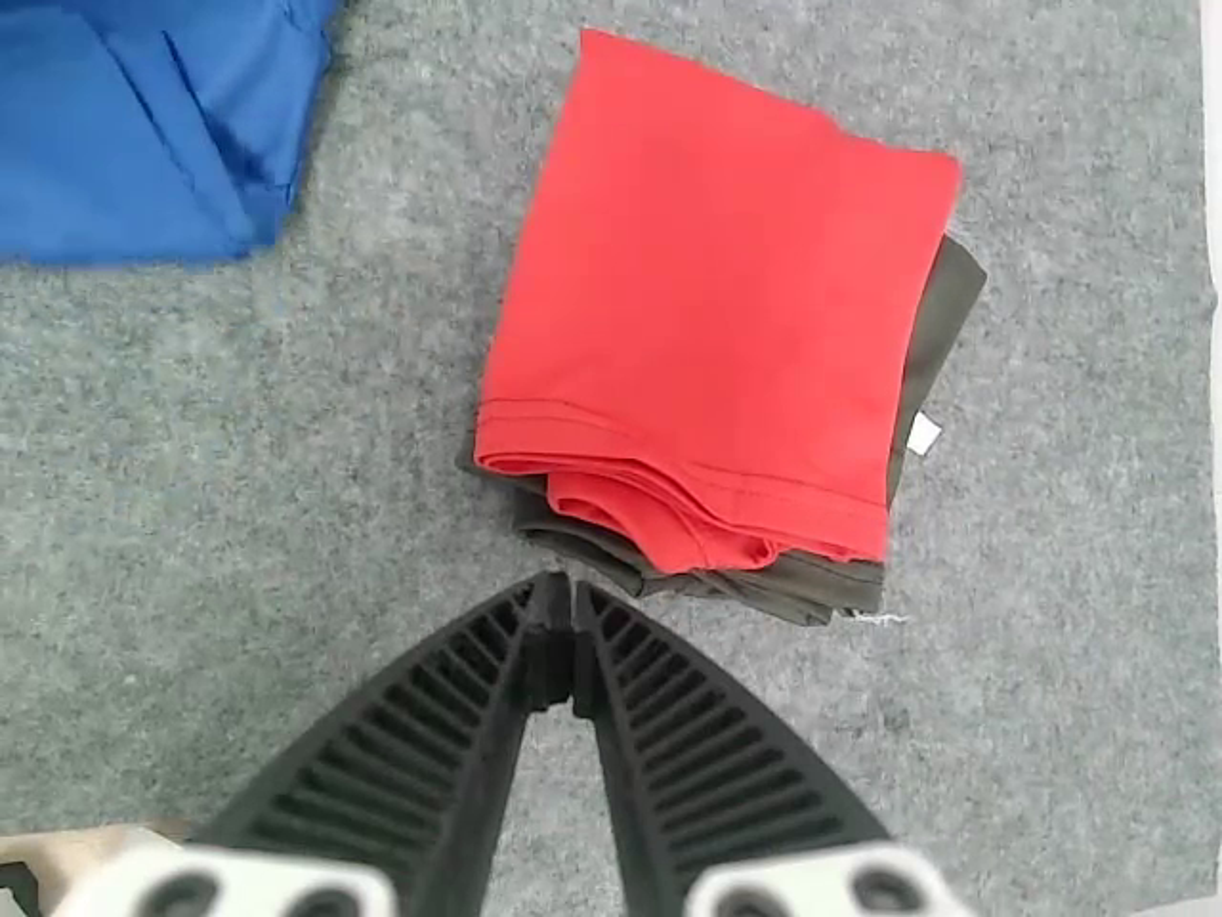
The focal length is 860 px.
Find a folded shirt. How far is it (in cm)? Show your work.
Pixel: (715, 362)
Endpoints: (640, 594), (799, 105)
Apparent size = √((799 - 640)² + (594 - 105)²) = 514 px
True size ≈ 18.6 cm
Distance from the camera = focal length · true size / apparent size = 860 · 18.6 / 514 = 31.1 cm
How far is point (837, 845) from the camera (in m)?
0.081
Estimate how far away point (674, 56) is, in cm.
33.3
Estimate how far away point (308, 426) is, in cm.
27.9
